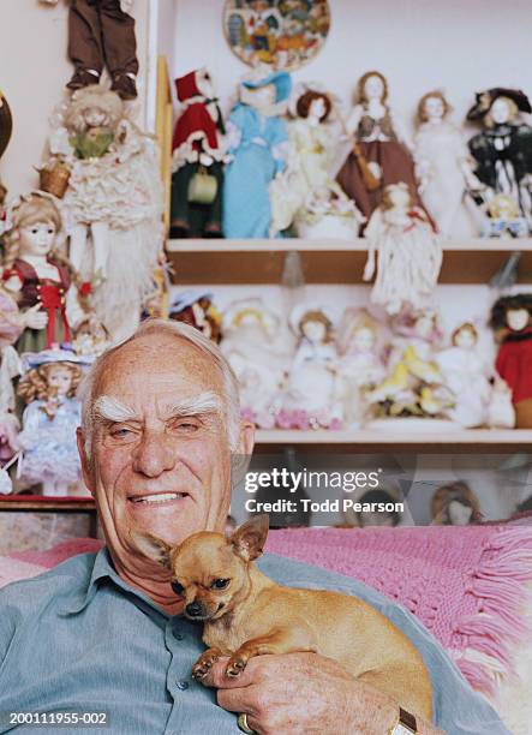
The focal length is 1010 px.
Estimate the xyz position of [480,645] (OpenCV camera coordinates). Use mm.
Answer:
(217, 281, 1024)

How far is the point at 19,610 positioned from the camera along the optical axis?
946 mm

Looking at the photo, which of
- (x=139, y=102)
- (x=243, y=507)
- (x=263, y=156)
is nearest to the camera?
(x=243, y=507)

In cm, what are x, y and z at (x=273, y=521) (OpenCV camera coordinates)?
(1, 15, 100)

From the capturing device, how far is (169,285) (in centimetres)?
245

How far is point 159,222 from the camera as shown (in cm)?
186

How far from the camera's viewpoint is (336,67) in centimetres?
254

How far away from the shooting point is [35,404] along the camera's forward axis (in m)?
1.62

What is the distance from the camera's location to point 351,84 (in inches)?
99.1

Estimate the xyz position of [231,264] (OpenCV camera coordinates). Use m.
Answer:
(-0.08, -0.24, 2.35)

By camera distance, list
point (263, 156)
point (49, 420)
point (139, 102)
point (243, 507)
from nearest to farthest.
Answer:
point (243, 507), point (49, 420), point (139, 102), point (263, 156)

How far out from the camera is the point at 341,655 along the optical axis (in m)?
0.81

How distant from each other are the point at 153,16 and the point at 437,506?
128cm

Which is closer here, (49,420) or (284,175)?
(49,420)

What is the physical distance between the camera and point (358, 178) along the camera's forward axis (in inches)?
92.5

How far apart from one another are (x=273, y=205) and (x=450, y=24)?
2.33 feet

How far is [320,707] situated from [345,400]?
1.50 meters

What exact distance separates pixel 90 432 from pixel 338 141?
5.32 feet

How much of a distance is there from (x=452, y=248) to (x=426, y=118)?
0.39 metres

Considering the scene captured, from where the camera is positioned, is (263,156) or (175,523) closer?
(175,523)

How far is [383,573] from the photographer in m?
1.09

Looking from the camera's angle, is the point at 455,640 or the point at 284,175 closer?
the point at 455,640

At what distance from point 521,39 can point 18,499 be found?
6.07 ft
